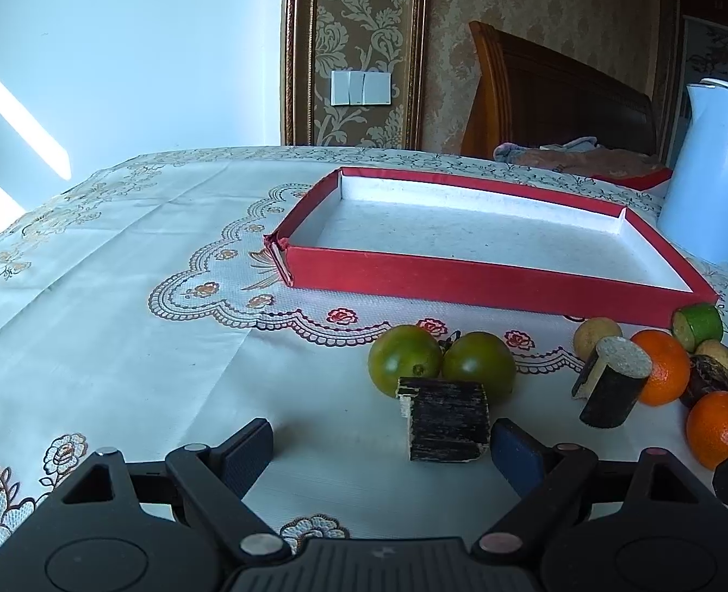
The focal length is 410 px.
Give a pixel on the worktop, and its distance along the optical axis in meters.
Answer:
[115,313], 0.237 meters

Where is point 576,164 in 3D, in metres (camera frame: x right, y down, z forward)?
(0.664, -0.430, 1.116)

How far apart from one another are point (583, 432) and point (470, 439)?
0.074m

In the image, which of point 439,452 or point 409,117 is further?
point 409,117

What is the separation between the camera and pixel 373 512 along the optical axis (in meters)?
0.133

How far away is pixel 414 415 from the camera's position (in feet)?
0.465

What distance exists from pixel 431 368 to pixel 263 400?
7.8cm

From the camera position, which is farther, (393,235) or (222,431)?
(393,235)

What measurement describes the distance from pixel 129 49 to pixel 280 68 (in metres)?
0.354

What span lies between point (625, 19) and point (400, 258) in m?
2.497

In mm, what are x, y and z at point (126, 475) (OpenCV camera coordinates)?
(-54, 39, 74)

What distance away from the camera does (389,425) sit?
170 mm

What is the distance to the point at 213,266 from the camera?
29.4cm

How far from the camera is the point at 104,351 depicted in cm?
20.5

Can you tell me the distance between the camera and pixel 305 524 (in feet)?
0.419

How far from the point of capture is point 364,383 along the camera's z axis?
0.193m

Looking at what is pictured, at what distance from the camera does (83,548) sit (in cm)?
4.8

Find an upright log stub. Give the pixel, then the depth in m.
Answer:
[610,381], 0.159 m

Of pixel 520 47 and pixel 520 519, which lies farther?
pixel 520 47
